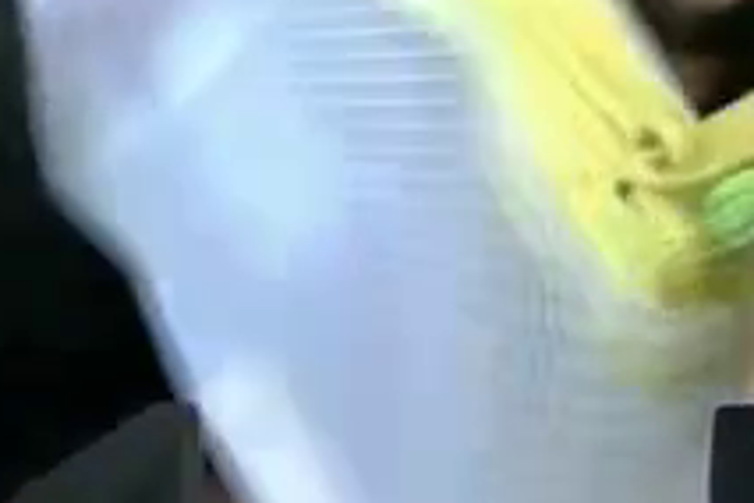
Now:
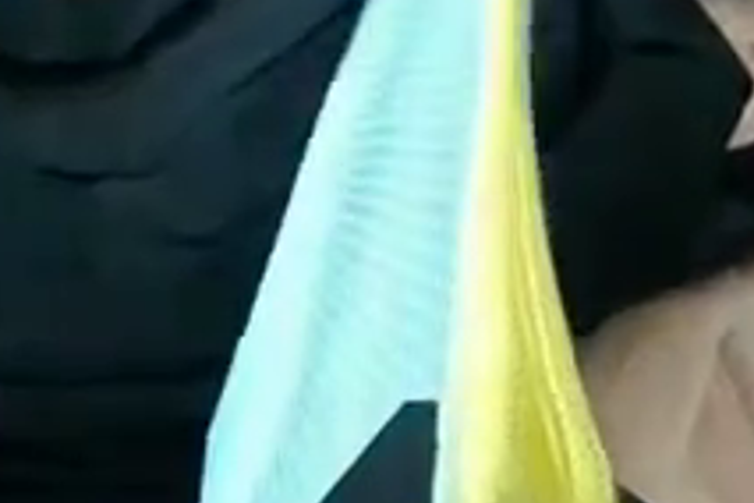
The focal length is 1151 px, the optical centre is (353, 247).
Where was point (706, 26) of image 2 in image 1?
hidden
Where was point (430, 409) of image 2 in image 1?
moved
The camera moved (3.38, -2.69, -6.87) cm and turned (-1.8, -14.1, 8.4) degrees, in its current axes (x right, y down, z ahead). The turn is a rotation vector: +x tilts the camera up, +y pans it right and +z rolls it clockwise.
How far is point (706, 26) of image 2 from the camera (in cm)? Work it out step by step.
Match in image 1: hidden, so can't triangulate
Depth: about 47.9 cm
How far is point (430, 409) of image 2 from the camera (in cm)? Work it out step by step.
Match in image 1: it moved, so can't triangulate
Depth: about 10.2 cm
